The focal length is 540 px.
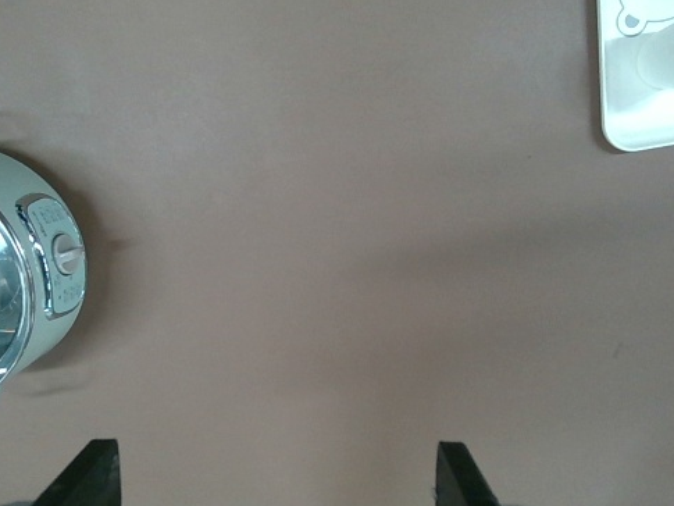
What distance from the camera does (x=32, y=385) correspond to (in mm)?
624

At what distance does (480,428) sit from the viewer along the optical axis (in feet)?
2.168

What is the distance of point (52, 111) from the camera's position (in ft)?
1.848

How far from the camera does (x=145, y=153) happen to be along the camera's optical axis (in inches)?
22.71

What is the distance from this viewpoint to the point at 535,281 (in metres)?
0.625

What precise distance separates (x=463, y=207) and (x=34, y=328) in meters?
0.454

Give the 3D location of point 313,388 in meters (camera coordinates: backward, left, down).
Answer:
(-0.640, 0.029, 0.162)

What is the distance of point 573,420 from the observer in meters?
0.664

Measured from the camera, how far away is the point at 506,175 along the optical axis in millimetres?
600

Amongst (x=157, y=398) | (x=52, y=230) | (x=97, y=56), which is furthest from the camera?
(x=157, y=398)

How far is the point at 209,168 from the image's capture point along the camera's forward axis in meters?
0.583

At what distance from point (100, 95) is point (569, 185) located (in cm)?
51.6

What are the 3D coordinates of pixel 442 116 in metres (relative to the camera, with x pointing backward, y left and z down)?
(-0.584, -0.112, -0.146)

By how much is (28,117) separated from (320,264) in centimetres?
35.3

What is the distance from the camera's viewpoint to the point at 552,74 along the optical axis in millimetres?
580

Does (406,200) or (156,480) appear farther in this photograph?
(156,480)

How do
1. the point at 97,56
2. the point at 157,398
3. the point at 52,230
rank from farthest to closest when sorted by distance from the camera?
the point at 157,398, the point at 97,56, the point at 52,230

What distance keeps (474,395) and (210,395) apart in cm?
31.8

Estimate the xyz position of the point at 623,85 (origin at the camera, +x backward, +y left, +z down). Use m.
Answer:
(-0.583, -0.301, -0.176)

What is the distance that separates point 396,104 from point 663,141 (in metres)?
0.290

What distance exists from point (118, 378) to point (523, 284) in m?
0.487

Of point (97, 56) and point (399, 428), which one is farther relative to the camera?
point (399, 428)

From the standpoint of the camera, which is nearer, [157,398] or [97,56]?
[97,56]
